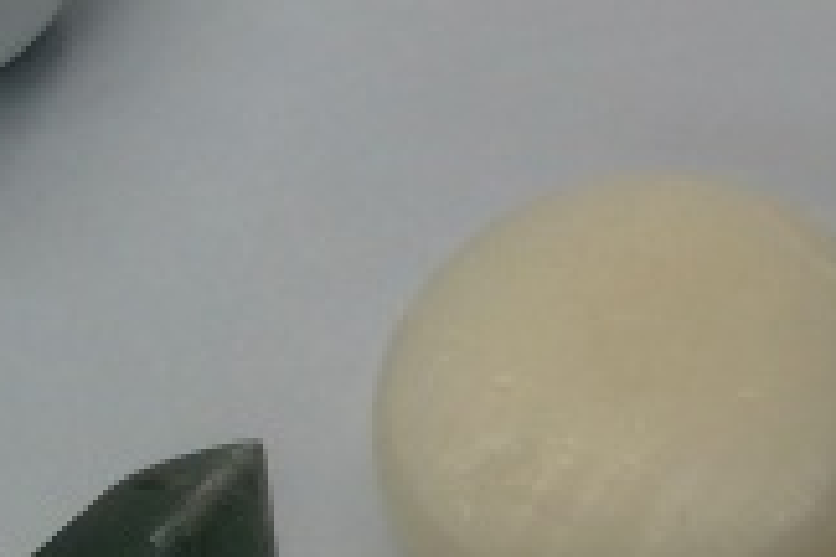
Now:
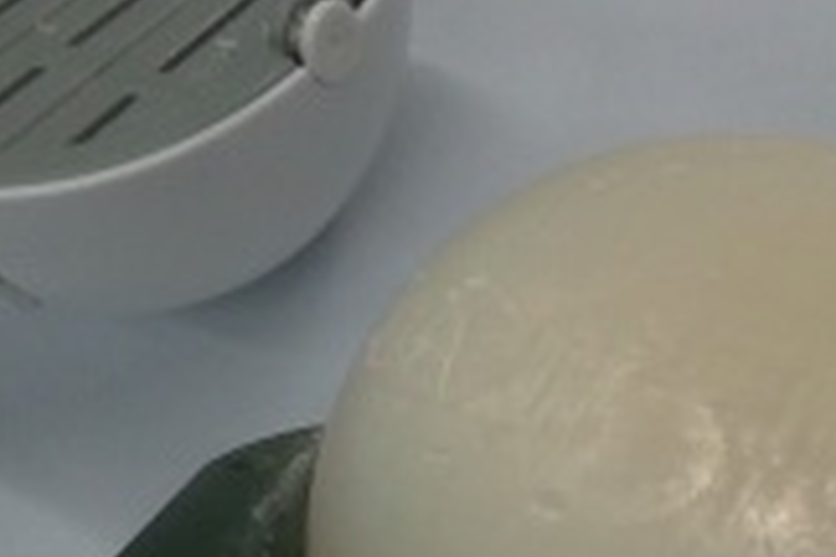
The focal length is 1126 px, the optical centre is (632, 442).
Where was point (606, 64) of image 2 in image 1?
out of view
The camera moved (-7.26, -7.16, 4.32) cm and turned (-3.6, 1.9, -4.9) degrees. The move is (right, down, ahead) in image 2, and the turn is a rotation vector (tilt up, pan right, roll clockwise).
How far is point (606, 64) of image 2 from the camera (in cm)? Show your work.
Same point in image 1: out of view, so can't triangulate
Depth by eye ≈ 19.0 cm
